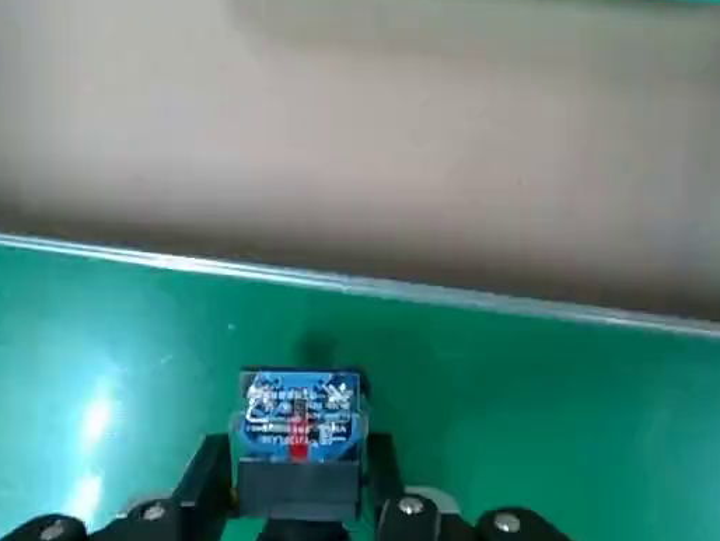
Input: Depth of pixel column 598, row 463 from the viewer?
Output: Around 18.4 cm.
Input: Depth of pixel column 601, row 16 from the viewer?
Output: Around 23.2 cm.
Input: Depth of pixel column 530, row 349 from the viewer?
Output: Around 18.0 cm.
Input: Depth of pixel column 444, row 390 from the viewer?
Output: Around 18.3 cm.
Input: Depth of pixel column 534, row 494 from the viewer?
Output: Around 18.6 cm.
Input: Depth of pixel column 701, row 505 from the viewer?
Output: Around 18.4 cm.
